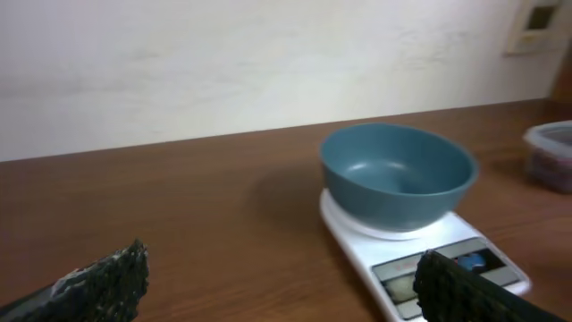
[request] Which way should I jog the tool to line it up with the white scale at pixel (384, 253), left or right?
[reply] right
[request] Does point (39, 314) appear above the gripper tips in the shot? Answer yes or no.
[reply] no
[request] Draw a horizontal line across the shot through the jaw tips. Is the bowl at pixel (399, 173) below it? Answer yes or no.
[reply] no
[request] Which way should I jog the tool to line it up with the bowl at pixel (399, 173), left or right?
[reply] right
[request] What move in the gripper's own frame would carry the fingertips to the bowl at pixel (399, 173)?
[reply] right: 156 mm, down: 118 mm, forward: 280 mm
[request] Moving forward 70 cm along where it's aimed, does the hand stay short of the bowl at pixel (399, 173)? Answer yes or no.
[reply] no
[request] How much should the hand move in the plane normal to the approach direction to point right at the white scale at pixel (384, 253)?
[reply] right: 103 mm, down: 148 mm
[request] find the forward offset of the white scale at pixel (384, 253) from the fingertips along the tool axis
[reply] around 159 mm
